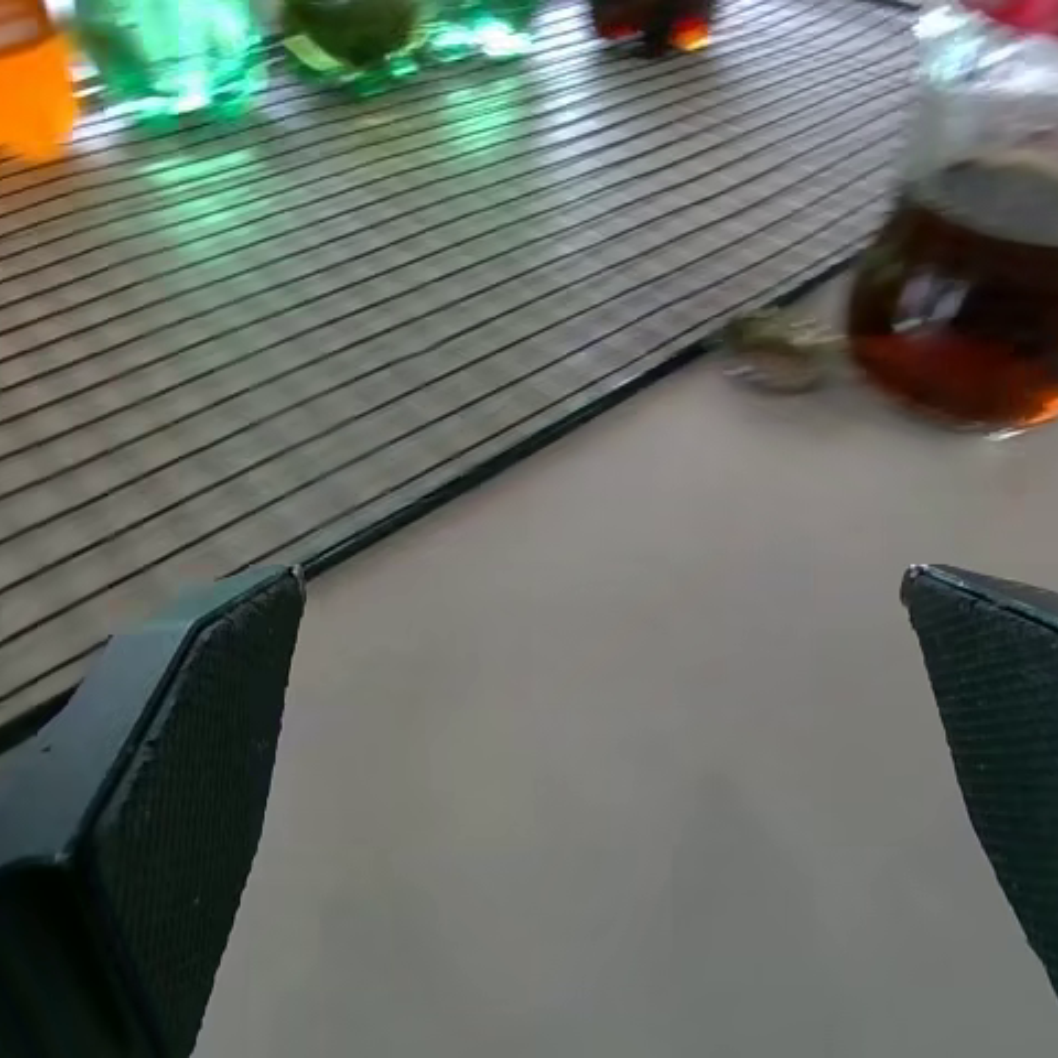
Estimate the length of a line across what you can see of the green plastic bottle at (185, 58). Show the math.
Physical size ≈ 5.4 cm
Endpoints: (91, 58), (258, 58)
Apparent size = 258 - 91 = 167 px
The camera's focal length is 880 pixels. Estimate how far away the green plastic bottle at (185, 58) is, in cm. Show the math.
Depth = focal length · physical size / apparent size = 880 · 5.4 / 167 = 28.5 cm
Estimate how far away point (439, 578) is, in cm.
17.9
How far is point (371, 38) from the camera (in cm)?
32.1
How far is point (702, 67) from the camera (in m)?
0.373
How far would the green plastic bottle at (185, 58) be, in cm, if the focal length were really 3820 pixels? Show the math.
Depth = focal length · physical size / apparent size = 3820 · 5.4 / 167 = 123.5 cm
